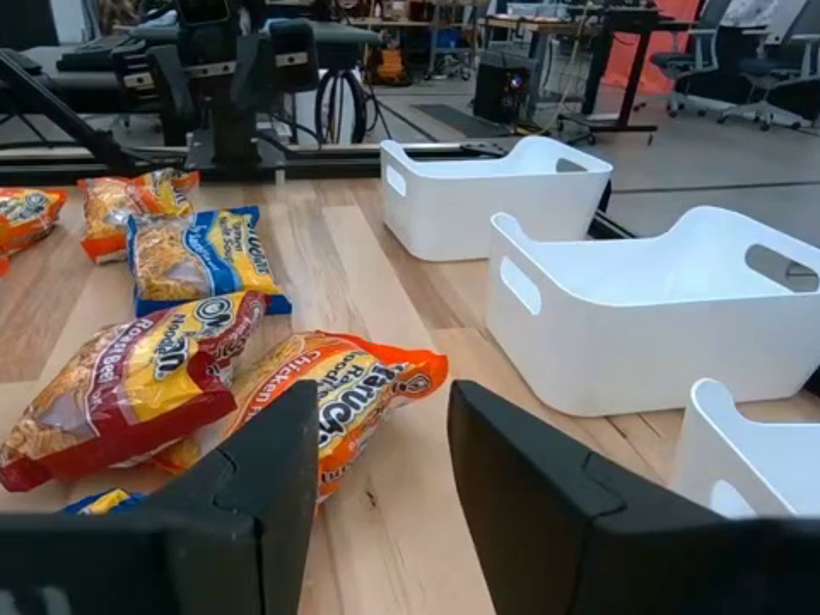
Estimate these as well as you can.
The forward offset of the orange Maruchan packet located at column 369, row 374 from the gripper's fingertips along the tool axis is 14.3 cm.
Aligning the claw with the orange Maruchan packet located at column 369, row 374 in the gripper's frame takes 0.7 cm right and 6.6 cm down.
